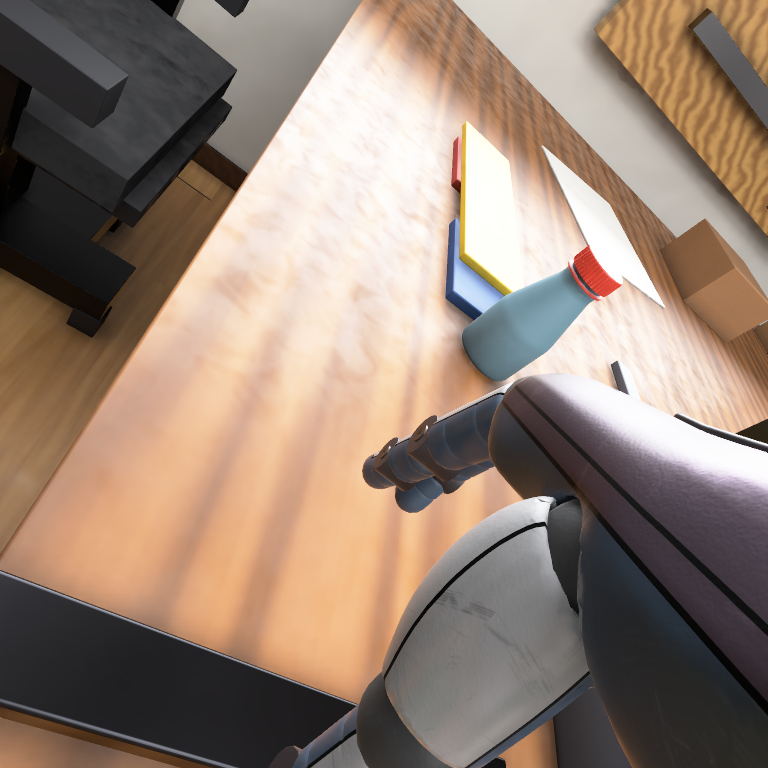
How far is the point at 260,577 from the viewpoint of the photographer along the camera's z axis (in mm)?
255

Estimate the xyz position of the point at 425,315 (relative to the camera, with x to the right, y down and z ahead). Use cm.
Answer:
(3.6, -5.9, 47.8)

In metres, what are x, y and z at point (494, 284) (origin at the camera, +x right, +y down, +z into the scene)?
(0.113, -0.102, 0.570)

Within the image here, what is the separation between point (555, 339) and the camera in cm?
46.0

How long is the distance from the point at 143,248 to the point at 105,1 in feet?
1.97

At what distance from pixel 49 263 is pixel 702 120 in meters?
1.66

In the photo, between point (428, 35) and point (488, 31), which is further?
point (488, 31)

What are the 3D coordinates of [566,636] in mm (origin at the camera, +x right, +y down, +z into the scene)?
(23, 31, 69)

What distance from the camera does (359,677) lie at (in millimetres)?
261

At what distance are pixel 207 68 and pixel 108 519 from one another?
1146 millimetres

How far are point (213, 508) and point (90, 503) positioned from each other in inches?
2.07

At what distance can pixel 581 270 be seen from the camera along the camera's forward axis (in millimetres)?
424

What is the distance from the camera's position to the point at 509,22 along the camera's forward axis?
146.4 centimetres

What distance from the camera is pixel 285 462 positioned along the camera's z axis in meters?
0.30

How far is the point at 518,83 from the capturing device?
4.471 ft

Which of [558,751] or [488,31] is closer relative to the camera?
[558,751]

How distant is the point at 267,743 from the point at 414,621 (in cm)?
16.4

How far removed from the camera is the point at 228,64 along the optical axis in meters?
1.18

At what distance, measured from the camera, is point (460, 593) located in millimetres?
76

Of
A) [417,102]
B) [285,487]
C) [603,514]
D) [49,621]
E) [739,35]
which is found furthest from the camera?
[739,35]

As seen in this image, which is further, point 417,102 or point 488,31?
point 488,31

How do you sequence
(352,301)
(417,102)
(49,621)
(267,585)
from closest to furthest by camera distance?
(49,621) → (267,585) → (352,301) → (417,102)

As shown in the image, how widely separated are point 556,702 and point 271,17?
1.81 meters
